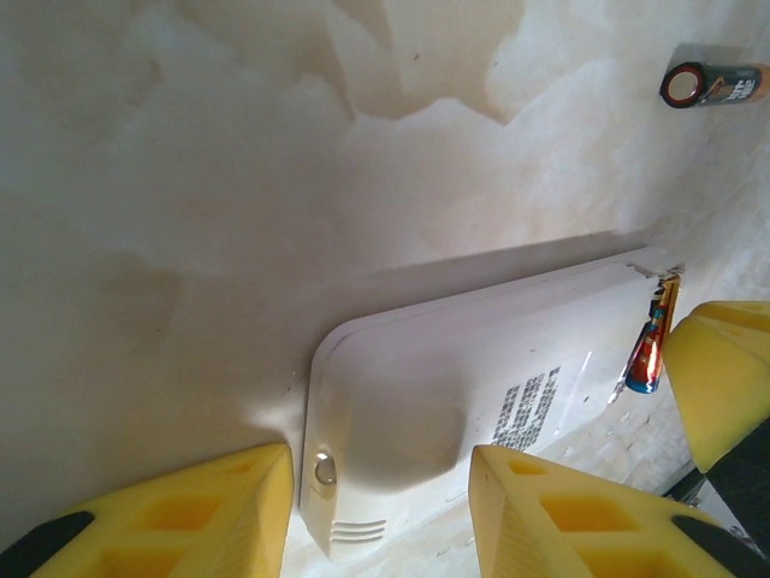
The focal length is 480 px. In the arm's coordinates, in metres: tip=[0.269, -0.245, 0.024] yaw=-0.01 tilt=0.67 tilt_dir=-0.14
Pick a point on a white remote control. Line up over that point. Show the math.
White remote control: pixel (481, 373)
Spot straight below the gripper: (381, 465)
Error right in the picture ≈ 0.017 m
Error up in the picture ≈ 0.020 m
Picture right, in the arm's axes = (cos(yaw), sin(yaw)) = (cos(-0.01), sin(-0.01)) = (1.000, -0.010)
Picture up, in the arm's axes = (-sin(yaw), cos(yaw)) = (0.010, 1.000)
Move = error right · picture right + error up · picture up = 0.017 · (1.000, -0.010) + 0.020 · (0.010, 1.000) = (0.017, 0.020) m
Goal = tip + move = (0.269, -0.245) + (0.017, 0.020) = (0.286, -0.225) m
Length of the move = √(0.017² + 0.020²) = 0.026 m
Already lined up (within 0.02 m)? 0.026 ≥ 0.02, so no
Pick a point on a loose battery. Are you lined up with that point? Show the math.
Loose battery: pixel (712, 84)
Spot straight below the gripper: (381, 465)
Error right in the picture ≈ 0.094 m
Error up in the picture ≈ 0.064 m
Picture right, in the arm's axes = (cos(yaw), sin(yaw)) = (cos(-0.01), sin(-0.01)) = (1.000, -0.010)
Picture up, in the arm's axes = (-sin(yaw), cos(yaw)) = (0.010, 1.000)
Move = error right · picture right + error up · picture up = 0.094 · (1.000, -0.010) + 0.064 · (0.010, 1.000) = (0.095, 0.063) m
Goal = tip + move = (0.269, -0.245) + (0.095, 0.063) = (0.364, -0.182) m
Length of the move = √(0.095² + 0.063²) = 0.114 m
Lined up (within 0.02 m)? 0.114 ≥ 0.02, so no
